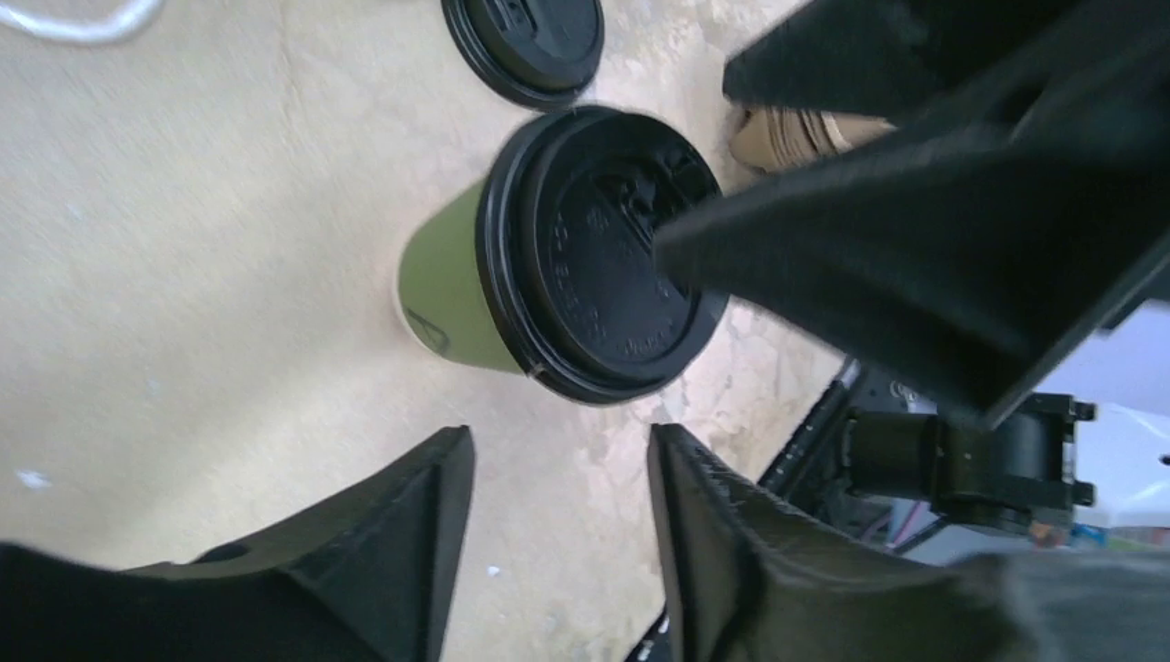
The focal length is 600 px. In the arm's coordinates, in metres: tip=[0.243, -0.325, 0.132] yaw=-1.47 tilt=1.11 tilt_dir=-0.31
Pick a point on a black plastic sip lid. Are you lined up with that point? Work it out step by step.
Black plastic sip lid: pixel (530, 42)
Going straight down, the gripper lands at: (388, 427)
Error right in the image ≈ 0.049 m
Error up in the image ≈ 0.179 m
Image right, in the arm's axes = (cos(yaw), sin(yaw)) = (cos(-1.47), sin(-1.47)) = (0.101, -0.995)
Image up, in the arm's axes = (-sin(yaw), cos(yaw)) = (0.995, 0.101)
Move = error right × image right + error up × image up = 0.049 × (0.101, -0.995) + 0.179 × (0.995, 0.101) = (0.183, -0.031) m
Target = tip + move = (0.243, -0.325) + (0.183, -0.031) = (0.426, -0.356) m
Length of the move = √(0.183² + (-0.031)²) = 0.186 m
Lined up (within 0.02 m)? 0.186 ≥ 0.02, so no
